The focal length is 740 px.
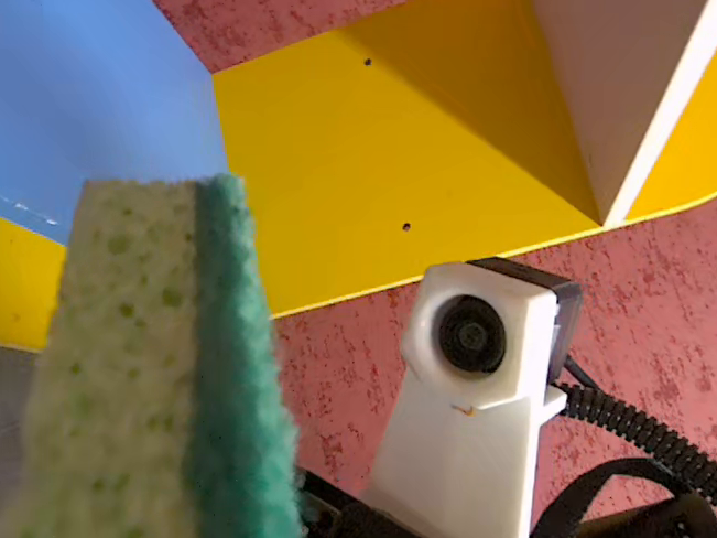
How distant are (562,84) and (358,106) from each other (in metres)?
0.142

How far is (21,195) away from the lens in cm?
28.1

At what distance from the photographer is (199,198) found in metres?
0.080

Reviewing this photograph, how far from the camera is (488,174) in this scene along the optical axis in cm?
55.4

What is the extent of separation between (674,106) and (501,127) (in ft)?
0.682

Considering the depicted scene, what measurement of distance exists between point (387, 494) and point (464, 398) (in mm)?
38

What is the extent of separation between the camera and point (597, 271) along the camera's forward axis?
2.909ft

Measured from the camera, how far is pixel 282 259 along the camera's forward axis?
1.869 ft

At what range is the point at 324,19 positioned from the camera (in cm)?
82.1

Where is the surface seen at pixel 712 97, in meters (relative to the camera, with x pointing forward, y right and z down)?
(0.538, 0.223, -0.104)

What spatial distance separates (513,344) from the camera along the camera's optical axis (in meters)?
0.205

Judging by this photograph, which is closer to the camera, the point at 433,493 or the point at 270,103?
the point at 433,493

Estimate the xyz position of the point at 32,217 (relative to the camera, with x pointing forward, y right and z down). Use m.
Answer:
(0.290, -0.136, -0.020)

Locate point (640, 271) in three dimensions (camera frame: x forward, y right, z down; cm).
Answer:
(87.9, 29.5, 0.4)

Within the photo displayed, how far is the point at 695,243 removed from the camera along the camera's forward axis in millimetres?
875

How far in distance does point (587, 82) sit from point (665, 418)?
1.592 feet

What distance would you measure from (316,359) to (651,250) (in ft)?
1.266

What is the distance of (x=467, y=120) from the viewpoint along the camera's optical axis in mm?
563

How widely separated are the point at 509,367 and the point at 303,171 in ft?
1.289
